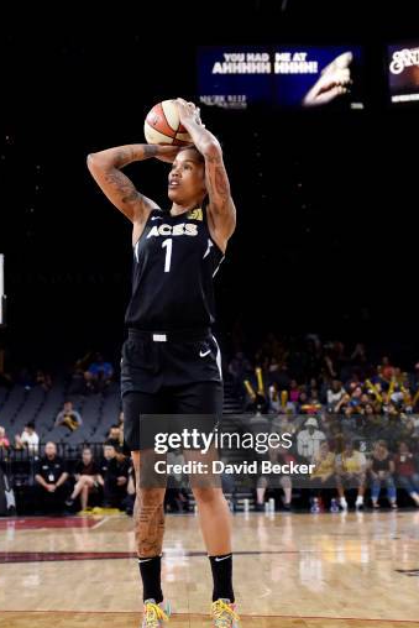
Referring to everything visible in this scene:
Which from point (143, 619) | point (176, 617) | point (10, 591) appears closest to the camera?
point (143, 619)

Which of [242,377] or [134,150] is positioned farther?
[242,377]

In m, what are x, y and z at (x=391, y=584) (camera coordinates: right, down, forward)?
(1.20, 1.78, 6.46)

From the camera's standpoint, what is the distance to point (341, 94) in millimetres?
23836

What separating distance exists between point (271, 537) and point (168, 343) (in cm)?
711

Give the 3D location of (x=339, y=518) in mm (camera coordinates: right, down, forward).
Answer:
(1867, 2943, 14092)

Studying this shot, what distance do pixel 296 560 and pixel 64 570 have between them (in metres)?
1.96

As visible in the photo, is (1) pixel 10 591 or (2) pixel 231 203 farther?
(1) pixel 10 591

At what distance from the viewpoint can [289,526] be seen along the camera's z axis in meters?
12.7

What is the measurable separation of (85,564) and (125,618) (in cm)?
342

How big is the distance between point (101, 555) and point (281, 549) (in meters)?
1.72

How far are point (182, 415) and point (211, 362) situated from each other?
0.92ft

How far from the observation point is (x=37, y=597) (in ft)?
19.5

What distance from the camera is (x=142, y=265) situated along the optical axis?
446 centimetres

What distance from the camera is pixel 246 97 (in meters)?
24.1

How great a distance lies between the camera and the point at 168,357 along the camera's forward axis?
4317 millimetres

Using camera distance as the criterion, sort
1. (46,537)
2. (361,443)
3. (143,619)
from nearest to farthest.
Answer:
(143,619) → (46,537) → (361,443)

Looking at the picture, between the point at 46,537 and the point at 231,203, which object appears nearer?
the point at 231,203

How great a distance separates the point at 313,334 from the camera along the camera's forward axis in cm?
2736

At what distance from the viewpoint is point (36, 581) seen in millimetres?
6926

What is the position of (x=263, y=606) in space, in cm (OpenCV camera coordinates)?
(30, 164, 548)

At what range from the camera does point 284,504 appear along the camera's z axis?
1634 centimetres

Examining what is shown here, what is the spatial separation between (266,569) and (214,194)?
13.2 ft
